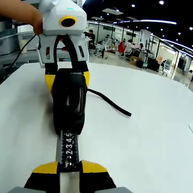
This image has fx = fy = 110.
How much farther off is the spot at pixel x=108, y=125 than the spot at pixel x=51, y=136?
A: 1.4 centimeters
B: 3.1 centimeters
C: 2.1 centimeters
D: 4.5 centimeters
=> D
In this photo, does the tape measure near x=69, y=102 lie less than 7 centimeters from the point the shot was taken from?
A: No
B: Yes
=> A
Let me know the depth of the spot at pixel x=136, y=114.
A: 24.0 centimeters
B: 14.4 centimeters
=> A
between the spot at pixel x=36, y=69 and the spot at pixel x=121, y=184 which is further from camera
A: the spot at pixel x=121, y=184
B: the spot at pixel x=36, y=69
=> B
Can you see whether the spot at pixel x=153, y=113 or the blade near x=68, y=150 is farther from the camera?
A: the spot at pixel x=153, y=113
B: the blade near x=68, y=150
=> A
Measure the straight-line distance from the spot at pixel x=136, y=114 to the tape measure near x=69, y=102.
A: 9.1 centimeters
B: 16.2 centimeters
=> B
Are the camera and the spot at pixel x=8, y=176 separated by more than 3.1 centimeters?
A: Yes
B: No
=> A
